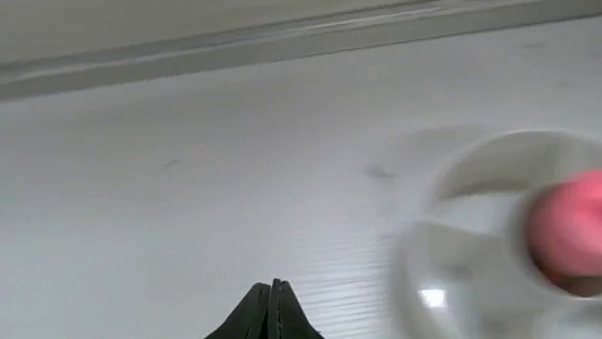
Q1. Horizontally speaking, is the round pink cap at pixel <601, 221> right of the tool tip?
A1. Yes

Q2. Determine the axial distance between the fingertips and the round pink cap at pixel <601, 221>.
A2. Roughly 5.3 centimeters

